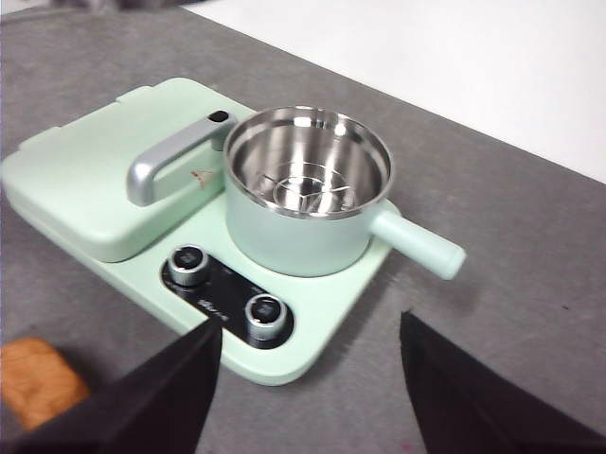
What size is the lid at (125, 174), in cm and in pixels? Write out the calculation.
Physical span ~ 25.9 cm
Opposite edges: (35, 220), (252, 111)
Span in pixels = sqrt((252 - 35)**2 + (220 - 111)**2) = 243 px
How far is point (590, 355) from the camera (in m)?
0.448
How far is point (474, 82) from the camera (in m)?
0.692
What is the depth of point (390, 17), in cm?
70.5
